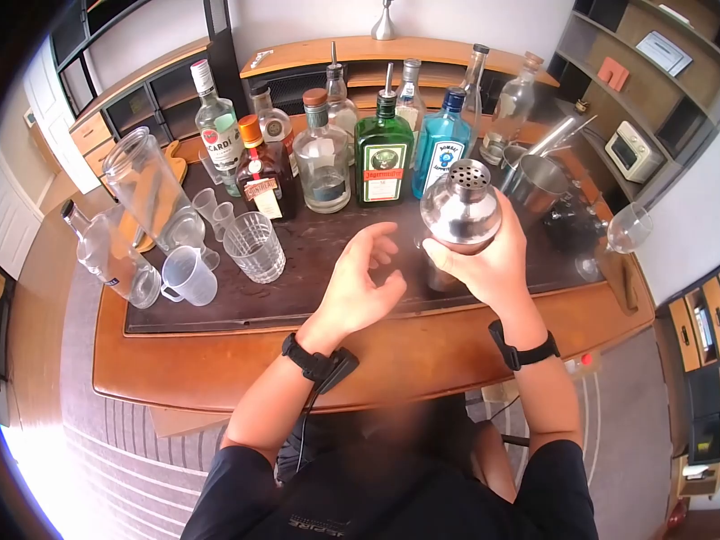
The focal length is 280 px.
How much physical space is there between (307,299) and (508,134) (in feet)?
1.814

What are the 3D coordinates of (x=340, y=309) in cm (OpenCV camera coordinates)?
(-2.1, 4.2, 29.4)

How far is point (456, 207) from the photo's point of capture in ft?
0.797

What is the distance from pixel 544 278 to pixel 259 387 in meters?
0.558

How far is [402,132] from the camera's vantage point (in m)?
0.393

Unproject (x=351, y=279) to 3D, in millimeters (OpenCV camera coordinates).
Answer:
(-9, 11, 295)

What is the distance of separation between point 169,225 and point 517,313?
610 mm

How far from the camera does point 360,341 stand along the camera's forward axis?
0.403 metres

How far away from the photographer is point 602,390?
0.899 m

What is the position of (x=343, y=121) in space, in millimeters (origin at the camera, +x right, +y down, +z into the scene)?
(-44, -315, 532)

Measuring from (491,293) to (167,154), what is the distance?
879mm

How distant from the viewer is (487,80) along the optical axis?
1.380 m

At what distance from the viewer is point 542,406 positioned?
0.838 ft

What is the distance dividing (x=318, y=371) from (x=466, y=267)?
203mm

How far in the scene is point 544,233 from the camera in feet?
1.690

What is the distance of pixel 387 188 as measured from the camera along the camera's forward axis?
47.6 cm

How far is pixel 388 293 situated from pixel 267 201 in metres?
0.313

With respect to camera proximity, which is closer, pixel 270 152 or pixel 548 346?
pixel 548 346

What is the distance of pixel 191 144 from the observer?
660 millimetres
